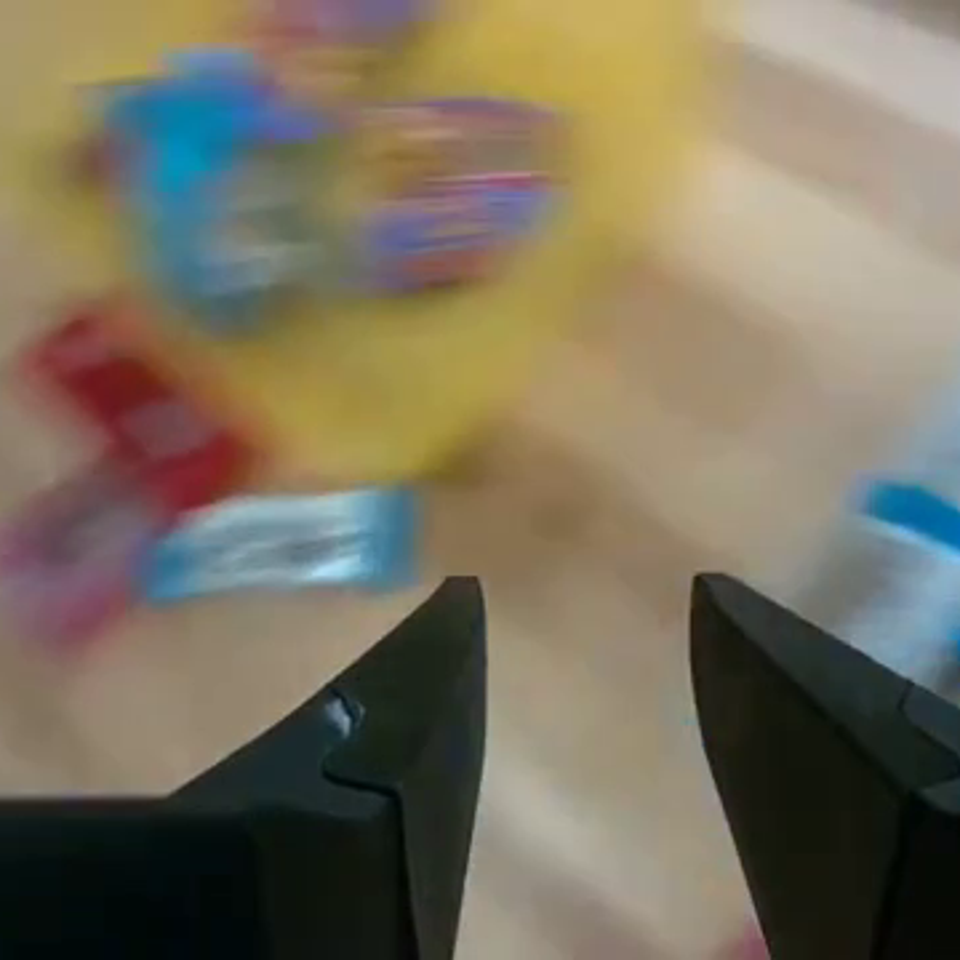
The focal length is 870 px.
How wide does the hand have to open to take the red packet located at (172, 449), in centimetres? -> 3.3 cm
the slim blue-and-white candy bar located at (292, 542), width
[centimetres] -> 3.0 cm
